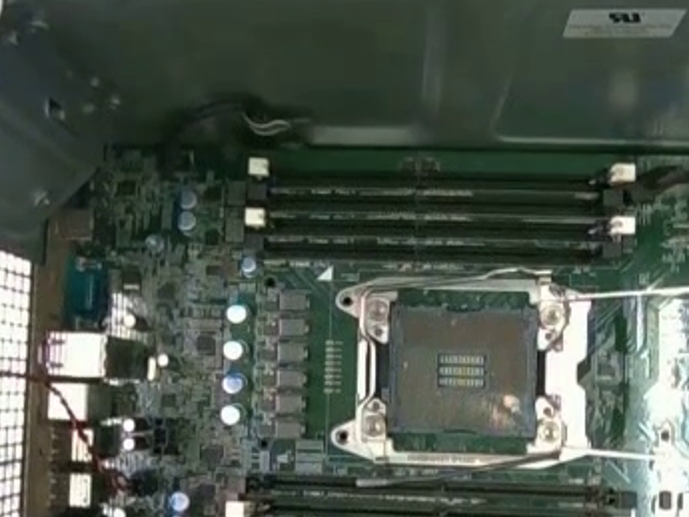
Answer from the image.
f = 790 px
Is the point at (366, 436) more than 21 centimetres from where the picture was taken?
Yes

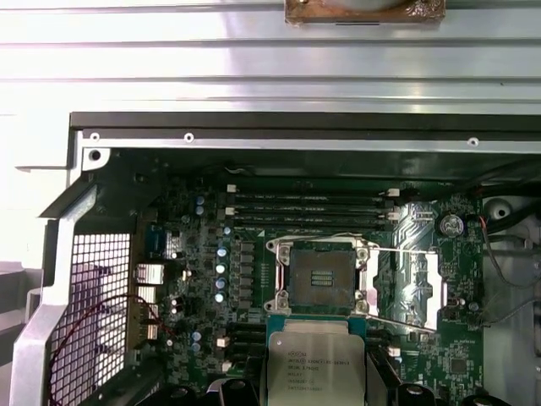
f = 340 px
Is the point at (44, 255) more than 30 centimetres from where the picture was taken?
No

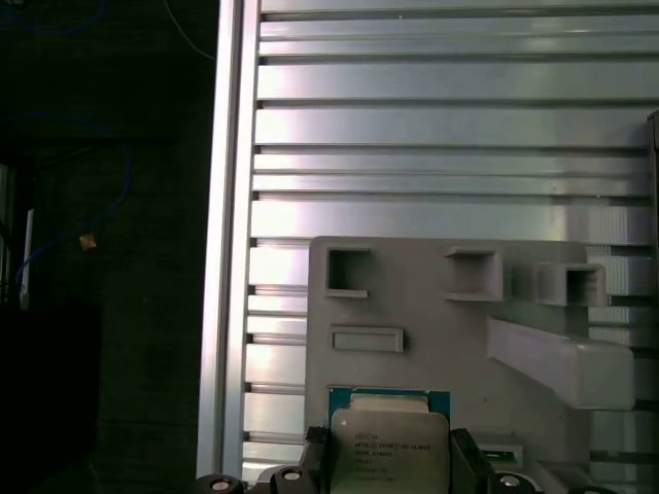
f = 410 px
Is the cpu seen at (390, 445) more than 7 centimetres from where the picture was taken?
Yes

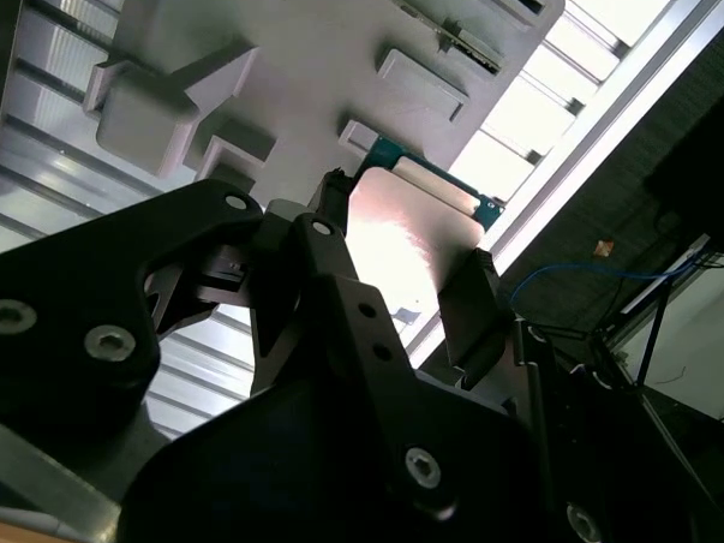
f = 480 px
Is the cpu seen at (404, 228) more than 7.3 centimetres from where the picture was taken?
Yes

